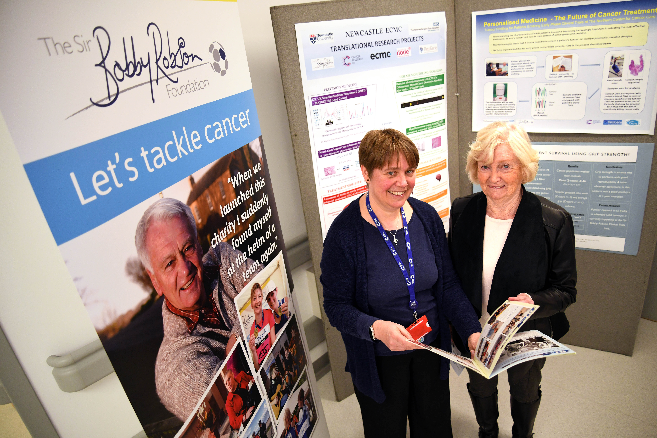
- I'd like to know which is nearer the camera: the spot at pixel (256,39) or the navy cardigan.
- The navy cardigan
- Quick one: the id badge on lanyard nearer the lens than the spot at pixel (96,31)? (Y/N)
- N
- How far is the spot at pixel (601,217) from where the picture was taken?
- 2.07m
- Report the point-to-point distance between the navy cardigan near (355,292) and the id badge on lanyard near (403,270).
- 0.15m
- For this image, determine the depth of the spot at pixel (23,82).
- 0.77m
